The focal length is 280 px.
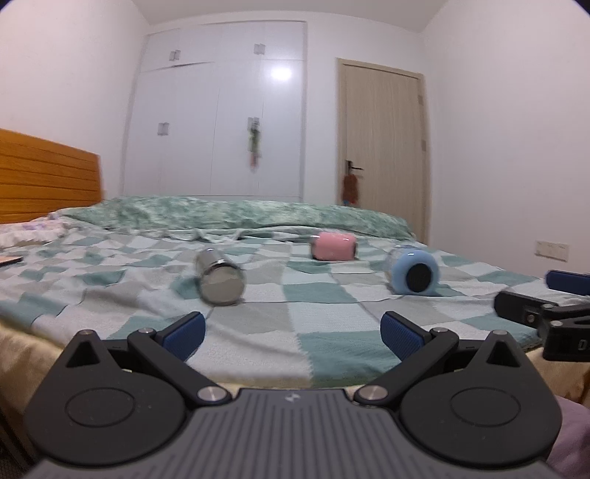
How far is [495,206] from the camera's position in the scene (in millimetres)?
1480

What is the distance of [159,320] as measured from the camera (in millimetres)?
266

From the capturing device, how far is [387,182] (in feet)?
7.611

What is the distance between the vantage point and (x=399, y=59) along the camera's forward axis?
85.34 inches

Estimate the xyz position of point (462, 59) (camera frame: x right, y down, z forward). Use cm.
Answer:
(139.2, -153.4, 155.6)

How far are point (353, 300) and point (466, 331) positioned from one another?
171mm

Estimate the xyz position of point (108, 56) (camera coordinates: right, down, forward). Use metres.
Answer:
(-1.607, -1.635, 1.537)

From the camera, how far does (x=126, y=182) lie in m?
2.225

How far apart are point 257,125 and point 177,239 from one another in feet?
5.273

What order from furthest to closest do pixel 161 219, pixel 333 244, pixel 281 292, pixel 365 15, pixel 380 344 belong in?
1. pixel 365 15
2. pixel 161 219
3. pixel 333 244
4. pixel 281 292
5. pixel 380 344

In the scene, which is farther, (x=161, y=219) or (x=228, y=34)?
(x=228, y=34)

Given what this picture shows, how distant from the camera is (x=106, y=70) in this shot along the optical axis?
1.582m

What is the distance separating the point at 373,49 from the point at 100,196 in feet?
9.333

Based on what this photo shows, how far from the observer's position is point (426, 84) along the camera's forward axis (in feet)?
7.210

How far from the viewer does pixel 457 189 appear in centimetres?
193.3

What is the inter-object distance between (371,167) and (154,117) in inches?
81.72

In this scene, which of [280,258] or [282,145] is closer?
[280,258]

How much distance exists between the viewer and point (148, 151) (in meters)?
2.199

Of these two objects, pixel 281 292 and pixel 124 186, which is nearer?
pixel 281 292

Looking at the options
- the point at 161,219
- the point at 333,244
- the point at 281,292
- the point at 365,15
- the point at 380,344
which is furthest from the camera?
the point at 365,15

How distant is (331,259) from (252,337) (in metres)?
0.497

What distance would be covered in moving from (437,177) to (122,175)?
2.968m

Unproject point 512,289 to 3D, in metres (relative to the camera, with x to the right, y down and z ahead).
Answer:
(0.370, 0.074, 0.350)
